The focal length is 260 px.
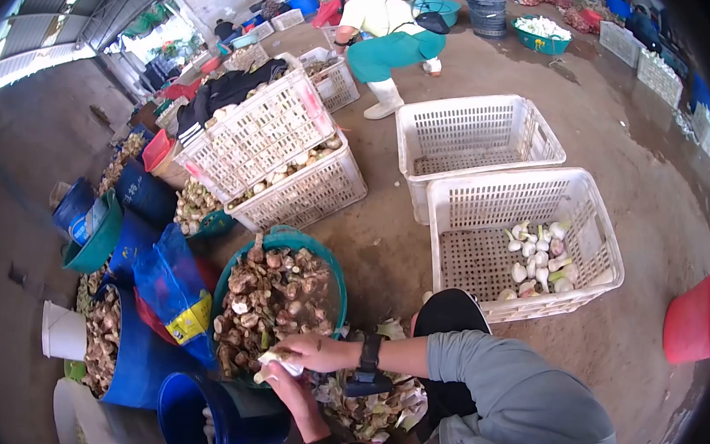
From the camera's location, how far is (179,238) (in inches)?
39.43

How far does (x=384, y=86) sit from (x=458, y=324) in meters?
1.23

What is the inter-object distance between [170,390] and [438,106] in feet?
4.41

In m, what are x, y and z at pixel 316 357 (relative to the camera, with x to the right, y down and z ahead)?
(-0.055, 0.204, 0.352)

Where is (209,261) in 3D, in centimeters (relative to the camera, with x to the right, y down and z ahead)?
(-78.0, 20.9, 123.9)

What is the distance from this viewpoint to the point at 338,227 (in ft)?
3.52

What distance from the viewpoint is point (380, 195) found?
1.11 metres

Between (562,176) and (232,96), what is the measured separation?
105.7cm

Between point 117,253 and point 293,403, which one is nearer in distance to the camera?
point 293,403

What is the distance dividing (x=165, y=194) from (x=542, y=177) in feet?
7.55

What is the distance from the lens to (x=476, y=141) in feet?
3.37

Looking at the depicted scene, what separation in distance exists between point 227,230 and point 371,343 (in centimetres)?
110.6

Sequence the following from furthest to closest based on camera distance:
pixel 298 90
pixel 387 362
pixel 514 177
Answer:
1. pixel 298 90
2. pixel 514 177
3. pixel 387 362

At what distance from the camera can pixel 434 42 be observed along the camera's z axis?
1118 mm

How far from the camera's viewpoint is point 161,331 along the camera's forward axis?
2.331 ft

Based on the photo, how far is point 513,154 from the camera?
3.284 ft

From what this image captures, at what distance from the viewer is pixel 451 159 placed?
1.09 metres

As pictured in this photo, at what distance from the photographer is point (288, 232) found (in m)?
0.89

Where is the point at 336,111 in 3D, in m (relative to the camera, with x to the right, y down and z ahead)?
(-0.109, -0.695, 1.533)

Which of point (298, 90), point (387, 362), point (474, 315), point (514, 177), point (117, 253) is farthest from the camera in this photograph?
point (117, 253)

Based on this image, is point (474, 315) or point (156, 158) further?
point (156, 158)

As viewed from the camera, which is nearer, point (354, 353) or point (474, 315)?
point (354, 353)

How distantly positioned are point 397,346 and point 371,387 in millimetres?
73
